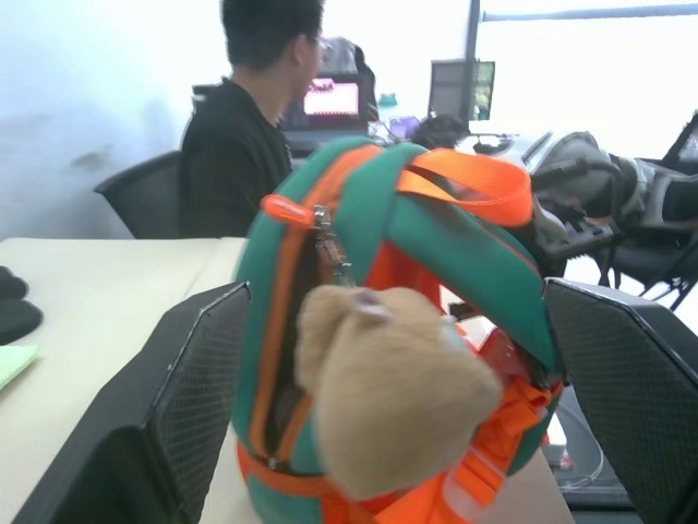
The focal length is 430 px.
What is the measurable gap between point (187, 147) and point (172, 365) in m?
0.88

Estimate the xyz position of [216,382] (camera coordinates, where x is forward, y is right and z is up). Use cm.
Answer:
(7.8, -2.4, -2.2)

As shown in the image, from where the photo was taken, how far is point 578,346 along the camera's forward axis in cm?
8.9

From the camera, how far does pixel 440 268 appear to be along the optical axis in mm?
180

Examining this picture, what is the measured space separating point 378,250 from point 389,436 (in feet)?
0.27

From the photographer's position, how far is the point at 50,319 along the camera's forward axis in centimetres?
57.5

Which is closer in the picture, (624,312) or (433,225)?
(624,312)

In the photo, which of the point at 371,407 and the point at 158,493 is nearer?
the point at 158,493

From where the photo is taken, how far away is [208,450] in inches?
2.87

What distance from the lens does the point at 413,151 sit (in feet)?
0.66

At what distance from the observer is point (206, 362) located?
0.242ft

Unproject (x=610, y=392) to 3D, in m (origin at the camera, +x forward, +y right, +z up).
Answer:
(0.077, 0.047, -0.023)

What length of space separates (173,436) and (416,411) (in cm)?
6.7

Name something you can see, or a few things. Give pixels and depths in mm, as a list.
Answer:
- person (244, 109): 847 mm
- backpack (437, 251): 178 mm

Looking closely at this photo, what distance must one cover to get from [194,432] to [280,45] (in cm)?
90.3

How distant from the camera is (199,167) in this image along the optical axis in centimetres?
83.9

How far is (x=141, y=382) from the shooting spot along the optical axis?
0.06 meters

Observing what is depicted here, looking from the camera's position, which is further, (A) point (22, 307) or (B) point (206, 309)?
(A) point (22, 307)
